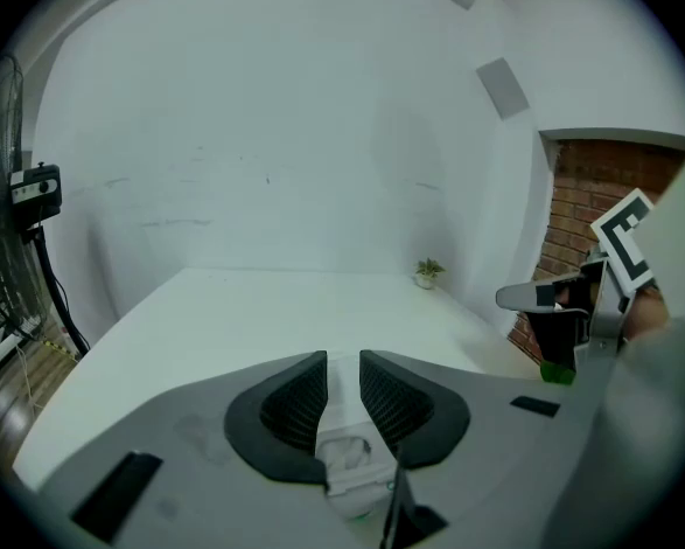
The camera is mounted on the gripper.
hey which is further back, pixel (363, 134) or pixel (468, 258)
A: pixel (363, 134)
B: pixel (468, 258)
Answer: B
Looking at this photo, is pixel (375, 139) or pixel (310, 341) farther from where the picture was taken?
A: pixel (310, 341)
B: pixel (375, 139)
Answer: B
At what distance from the camera does pixel (191, 171) appear?
A: 42 millimeters
B: 83 millimeters
C: 165 millimeters
D: 328 millimeters
Answer: D
